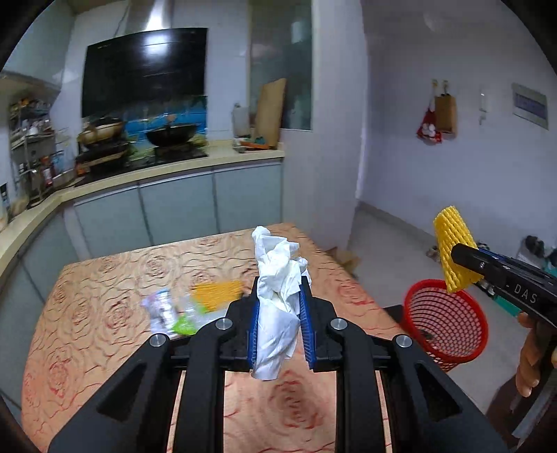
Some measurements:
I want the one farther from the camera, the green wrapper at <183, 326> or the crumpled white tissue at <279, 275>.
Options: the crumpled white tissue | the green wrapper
the green wrapper
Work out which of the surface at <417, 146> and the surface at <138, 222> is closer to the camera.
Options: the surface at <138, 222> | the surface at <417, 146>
the surface at <138, 222>
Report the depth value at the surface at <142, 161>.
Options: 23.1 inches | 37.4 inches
37.4 inches
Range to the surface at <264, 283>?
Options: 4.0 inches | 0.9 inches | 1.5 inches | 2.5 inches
4.0 inches
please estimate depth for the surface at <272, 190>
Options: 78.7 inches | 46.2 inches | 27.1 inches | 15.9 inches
46.2 inches
